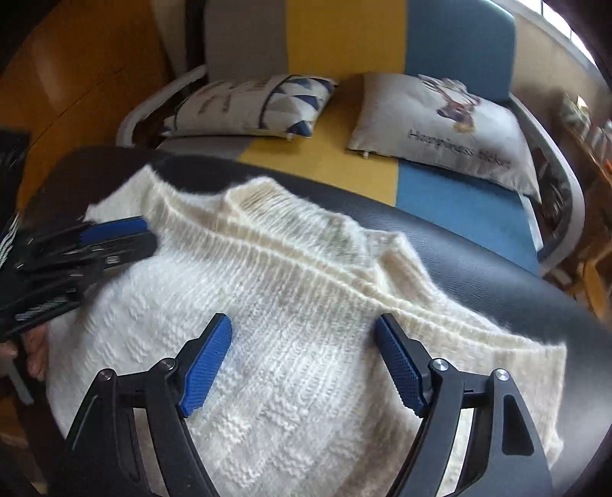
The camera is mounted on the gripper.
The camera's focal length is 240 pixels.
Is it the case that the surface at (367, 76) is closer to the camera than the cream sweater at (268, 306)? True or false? false
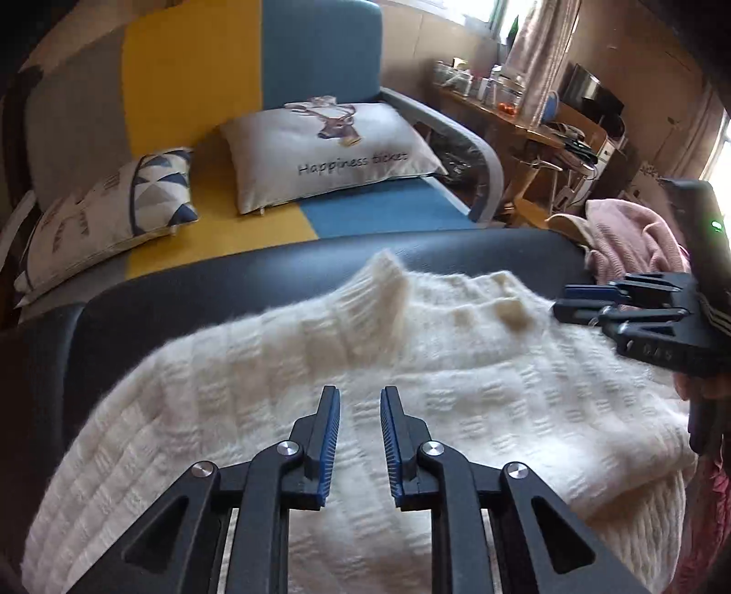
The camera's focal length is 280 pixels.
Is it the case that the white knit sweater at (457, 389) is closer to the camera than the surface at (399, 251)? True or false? true
